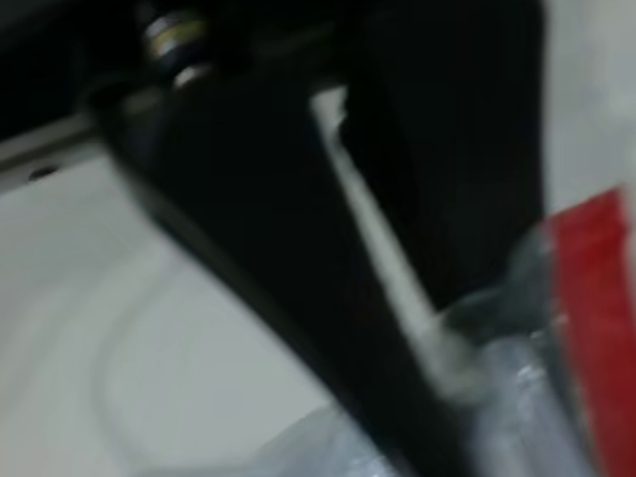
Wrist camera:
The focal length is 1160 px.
Prompt: the depth at the spot at <245, 447>? Report lengths in mm.
Response: 258

Prompt: Taking depth into account, what's the distance between the spot at <245, 447> and the spot at <96, 449>? Report lengths in mm.
Response: 41

Prompt: Please report the distance between the lens and the spot at <14, 331>. Report lengths in mm.
Response: 312

Prompt: Find which of the spot at <42, 361> and the spot at <594, 151> lies farther from the camera.
Response: spot at <42, 361>

Prompt: How much distance separates the camera from the spot at <60, 290>? Report lengths in mm.
Response: 312

Prompt: Please report the distance between the lens and the spot at <39, 453>. Report lengths in mm.
Response: 284

